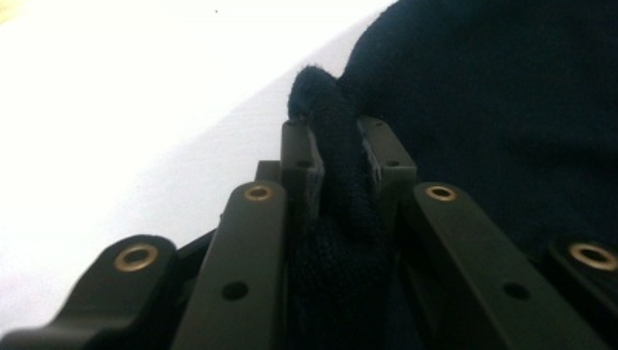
Query: Which one is closer to the lens, the spot at x=0, y=128 or the spot at x=523, y=47, in this image?
Result: the spot at x=0, y=128
Query: Say whether the spot at x=367, y=302 sits closer to the lens than the spot at x=153, y=26 does. True or false?
Result: true
Query: What is the true 3D distance from the spot at x=367, y=302 to the spot at x=179, y=45? Spell it out.
Result: twenty-one centimetres
Query: Find the distance between the spot at x=60, y=74 and the camera. Spell it out.
Result: twenty-one centimetres
Query: Estimate how far from the lens the spot at x=33, y=33 is. Spell it out.
Result: twenty-two centimetres
Query: Estimate the camera's range to the spot at x=179, y=45. Spell it out.
Result: twenty-two centimetres
Query: Not the pixel distance, the real one: how far is the spot at x=60, y=74 from the spot at x=153, y=26? Spell it out.
Result: seven centimetres
